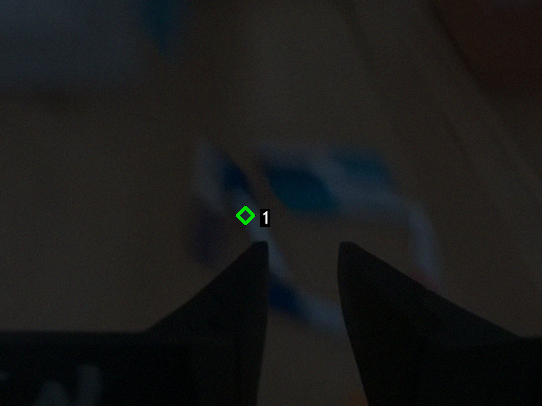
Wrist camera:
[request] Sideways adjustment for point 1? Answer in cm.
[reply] Left: 2.4 cm
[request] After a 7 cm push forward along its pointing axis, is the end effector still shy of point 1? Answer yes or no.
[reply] Yes
